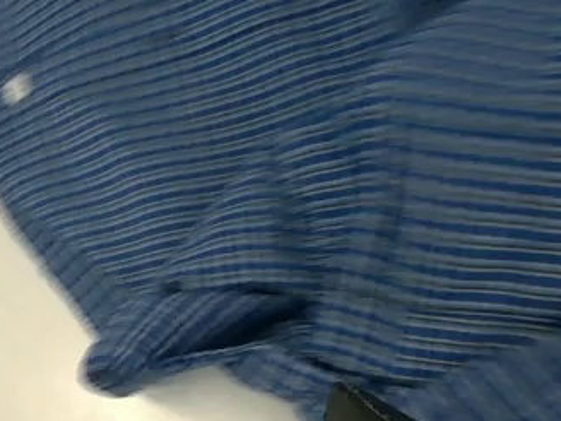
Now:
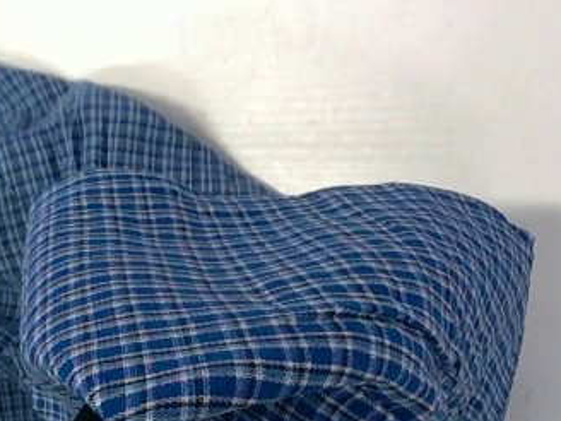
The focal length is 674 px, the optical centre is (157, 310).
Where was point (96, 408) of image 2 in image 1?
on the gripper
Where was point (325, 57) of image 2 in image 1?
out of view
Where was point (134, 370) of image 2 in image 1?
moved
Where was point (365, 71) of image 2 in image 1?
out of view
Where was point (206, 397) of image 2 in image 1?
moved
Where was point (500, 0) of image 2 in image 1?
out of view
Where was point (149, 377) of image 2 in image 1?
moved
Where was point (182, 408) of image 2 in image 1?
moved
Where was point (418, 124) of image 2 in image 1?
out of view
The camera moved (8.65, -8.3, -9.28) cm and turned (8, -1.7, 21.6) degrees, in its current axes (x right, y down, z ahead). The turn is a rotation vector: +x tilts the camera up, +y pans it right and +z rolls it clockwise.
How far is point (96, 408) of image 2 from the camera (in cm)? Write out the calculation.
In image 1: it moves with the camera, so can't triangulate
Depth by eye ~ 11.4 cm
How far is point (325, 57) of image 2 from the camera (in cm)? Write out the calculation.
In image 1: out of view, so can't triangulate
Depth by eye ~ 32.3 cm
